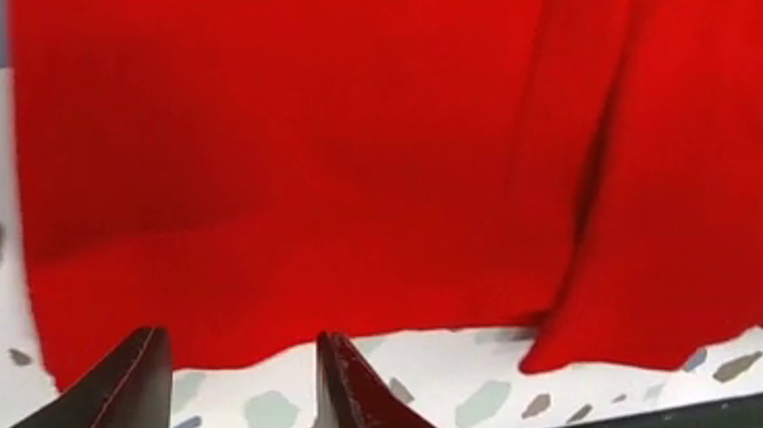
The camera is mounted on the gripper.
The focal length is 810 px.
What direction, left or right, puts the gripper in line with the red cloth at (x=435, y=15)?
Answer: right
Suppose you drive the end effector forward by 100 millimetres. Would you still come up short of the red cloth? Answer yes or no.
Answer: no
